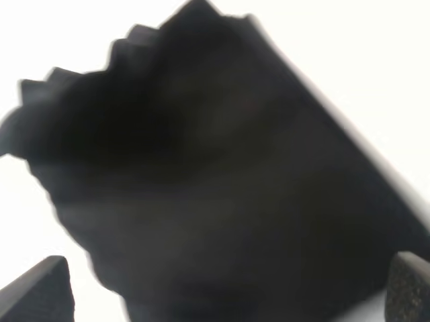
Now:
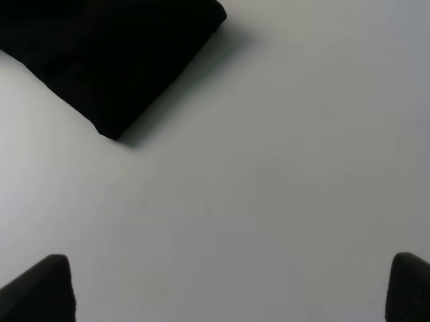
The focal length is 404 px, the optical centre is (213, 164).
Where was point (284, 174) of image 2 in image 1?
out of view
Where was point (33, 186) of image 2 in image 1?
out of view
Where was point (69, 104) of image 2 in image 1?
out of view
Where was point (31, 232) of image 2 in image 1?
out of view
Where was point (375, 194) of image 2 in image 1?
out of view
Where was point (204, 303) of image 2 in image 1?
out of view
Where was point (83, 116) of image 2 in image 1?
out of view
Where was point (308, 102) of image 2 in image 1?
out of view
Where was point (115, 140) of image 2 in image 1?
out of view
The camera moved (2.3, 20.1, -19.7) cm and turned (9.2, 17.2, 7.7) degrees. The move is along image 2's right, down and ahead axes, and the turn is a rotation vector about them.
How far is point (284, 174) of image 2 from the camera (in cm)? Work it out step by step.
Same point in image 1: out of view, so can't triangulate
Estimated depth ≈ 36.5 cm
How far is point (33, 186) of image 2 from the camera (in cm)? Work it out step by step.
Same point in image 1: out of view, so can't triangulate
Estimated depth ≈ 37.7 cm
